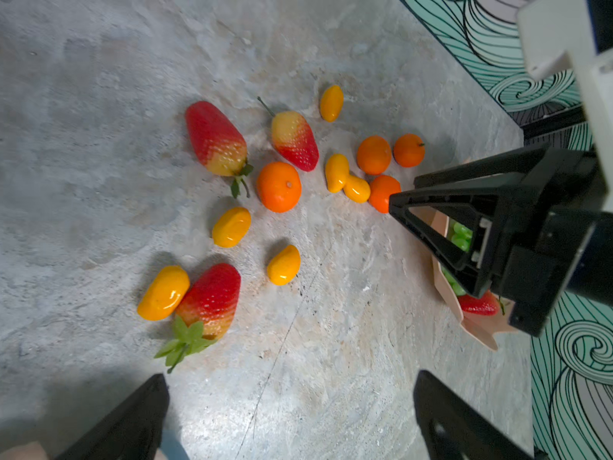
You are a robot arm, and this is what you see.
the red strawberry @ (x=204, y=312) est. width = 3.8 centimeters
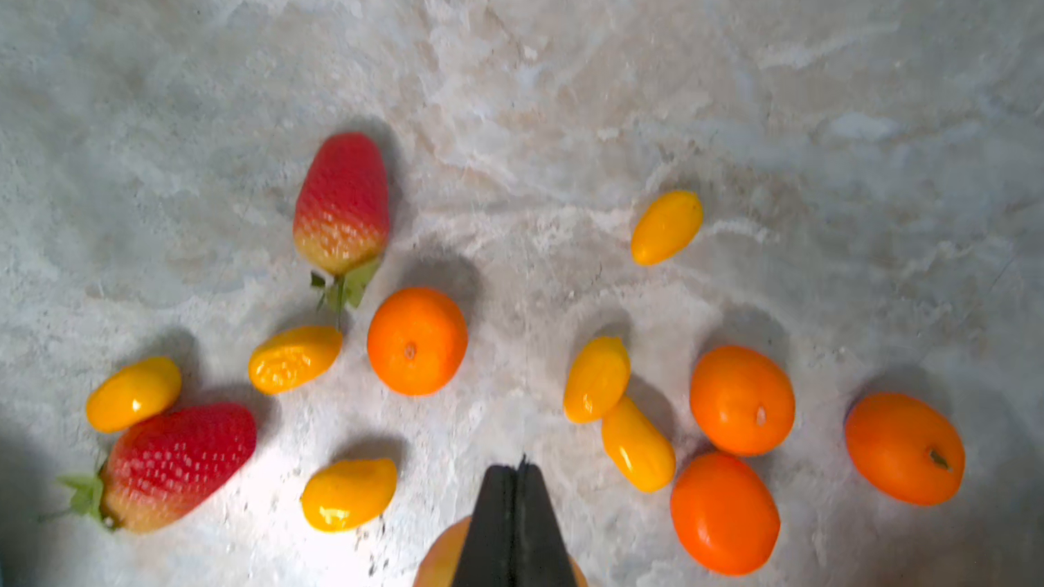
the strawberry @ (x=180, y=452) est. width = 4.0 centimeters
